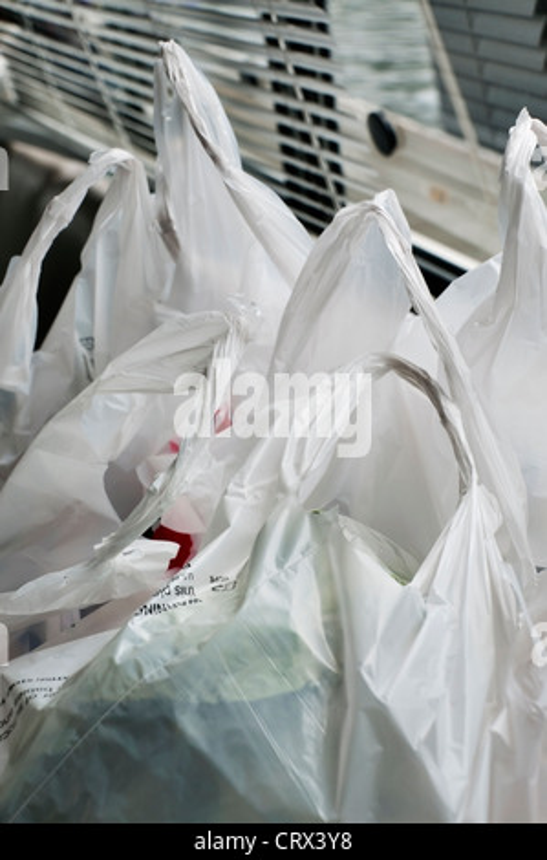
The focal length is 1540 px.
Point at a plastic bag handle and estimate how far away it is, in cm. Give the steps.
Position in the image: (461, 392)
Opposite edges: (374, 202), (535, 575)
Apparent span = √((535 - 374)² + (575 - 202)²) = 406 px
Real span ≈ 19.0 cm
Distance = focal length × real span / apparent span = 1540 × 19.0 / 406 = 72.1 cm
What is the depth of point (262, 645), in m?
0.661
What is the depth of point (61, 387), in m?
0.963
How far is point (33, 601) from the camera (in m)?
0.766
